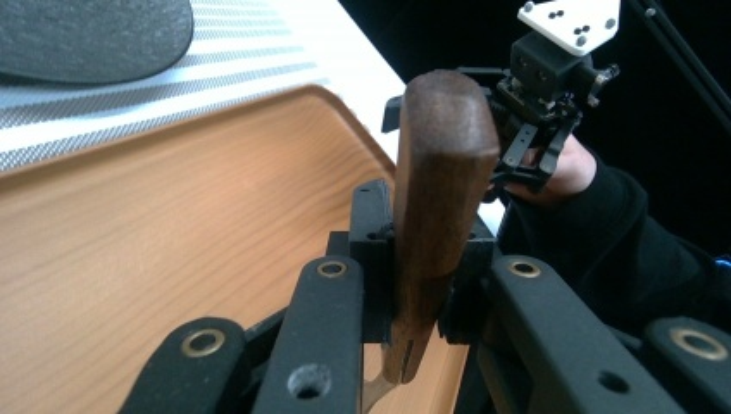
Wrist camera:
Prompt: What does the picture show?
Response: A gripper holds an upright handle over a tray on a striped surface, with a person's hand and another mechanical device nearby.

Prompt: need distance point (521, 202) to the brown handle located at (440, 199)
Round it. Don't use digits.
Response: twenty-nine centimetres

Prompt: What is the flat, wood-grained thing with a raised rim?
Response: It is a tray.

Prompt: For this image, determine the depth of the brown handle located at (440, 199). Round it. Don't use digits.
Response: six centimetres

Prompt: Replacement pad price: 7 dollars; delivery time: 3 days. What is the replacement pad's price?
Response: The replacement pad costs 7 dollars.

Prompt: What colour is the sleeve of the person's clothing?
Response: Black.

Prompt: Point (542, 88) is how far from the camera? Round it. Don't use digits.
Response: twenty-five centimetres

